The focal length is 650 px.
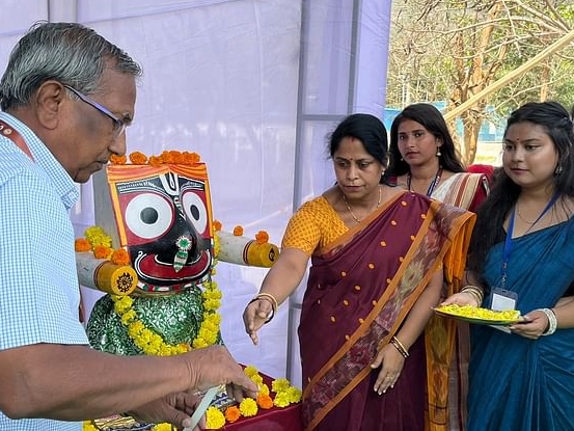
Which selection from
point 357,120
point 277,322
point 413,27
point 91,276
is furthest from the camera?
point 413,27

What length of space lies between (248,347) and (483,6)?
7556 mm

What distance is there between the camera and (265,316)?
78.4 inches

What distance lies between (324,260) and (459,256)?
50 cm

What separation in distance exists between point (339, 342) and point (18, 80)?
156 centimetres

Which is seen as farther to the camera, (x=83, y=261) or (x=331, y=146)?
(x=331, y=146)

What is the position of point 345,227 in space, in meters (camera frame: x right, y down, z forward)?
(0.21, 0.05, 2.36)

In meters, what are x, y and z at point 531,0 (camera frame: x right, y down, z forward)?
(3.35, -2.93, 9.06)

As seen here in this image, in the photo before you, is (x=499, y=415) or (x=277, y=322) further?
(x=277, y=322)

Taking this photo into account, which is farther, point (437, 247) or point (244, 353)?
point (244, 353)

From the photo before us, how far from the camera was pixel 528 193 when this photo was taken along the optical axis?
233 cm

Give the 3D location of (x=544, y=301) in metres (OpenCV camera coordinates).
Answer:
(0.86, 0.29, 2.19)

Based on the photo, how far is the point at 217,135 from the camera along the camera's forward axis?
9.96 ft

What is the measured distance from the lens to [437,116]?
306cm

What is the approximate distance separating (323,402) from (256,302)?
0.55 m

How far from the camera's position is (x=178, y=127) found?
313 centimetres

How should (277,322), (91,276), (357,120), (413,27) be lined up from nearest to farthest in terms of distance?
(91,276), (357,120), (277,322), (413,27)

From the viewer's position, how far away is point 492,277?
2.30 meters

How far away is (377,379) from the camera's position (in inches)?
90.1

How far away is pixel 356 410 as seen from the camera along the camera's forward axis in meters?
2.29

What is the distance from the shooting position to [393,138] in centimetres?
315

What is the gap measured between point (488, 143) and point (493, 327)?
33.8ft

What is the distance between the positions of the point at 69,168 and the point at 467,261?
1694mm
